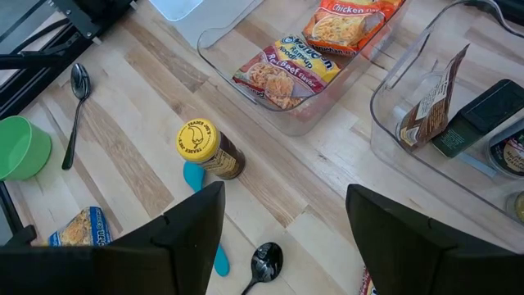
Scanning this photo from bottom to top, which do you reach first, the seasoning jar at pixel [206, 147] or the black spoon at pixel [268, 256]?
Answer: the black spoon
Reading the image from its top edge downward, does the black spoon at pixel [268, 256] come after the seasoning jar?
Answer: yes
